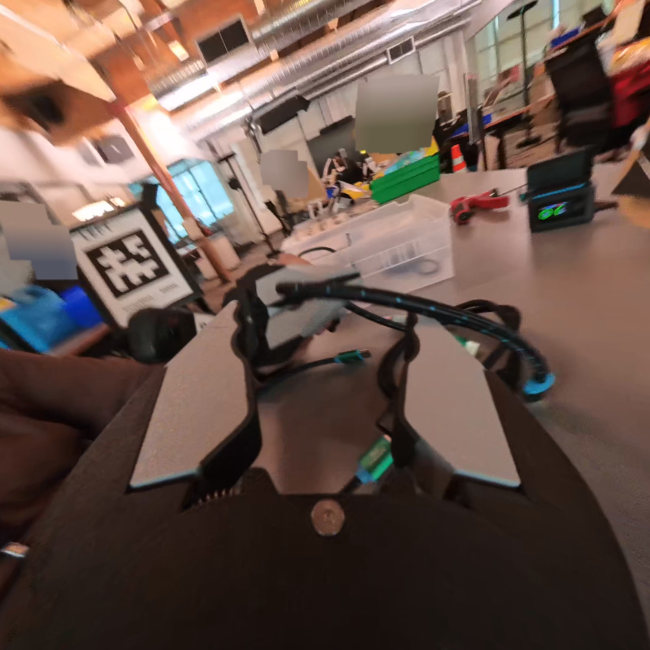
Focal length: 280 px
Q: Now determine: the green plug seen at (375,457) or the black box seen at (561,196), which is farther from the camera?
(A) the black box
(B) the green plug
A: (A) the black box
Q: Find the distance between the marker sign seen at (128,264) and the camera.
(A) 194 millimeters
(B) 1487 millimeters
(C) 755 millimeters
(D) 383 millimeters
A: (C) 755 millimeters
Q: Less than 470 millimeters between the lens and the grey table seen at (568,281)?
(A) Yes
(B) No
A: (A) Yes
Q: Distance of the point at (299,18) from the lens?
(A) 1985 millimeters
(B) 3474 millimeters
(C) 1134 millimeters
A: (B) 3474 millimeters
Q: Can you tell how far the point at (297,232) is from the camera?
(A) 1512 millimeters
(B) 814 millimeters
A: (A) 1512 millimeters
Q: Need to know the nearer one: the point at (186,63) or the point at (288,266).
(A) the point at (288,266)
(B) the point at (186,63)
A: (A) the point at (288,266)
Q: please estimate depth for the point at (50,315)
(A) 3397 millimeters
(B) 5023 millimeters
(C) 2297 millimeters
(D) 1553 millimeters
A: (D) 1553 millimeters
Q: Determine whether the point at (177,19) is positioned at a distance of less than 7000 millimeters from the camera.
(A) Yes
(B) No
A: (A) Yes
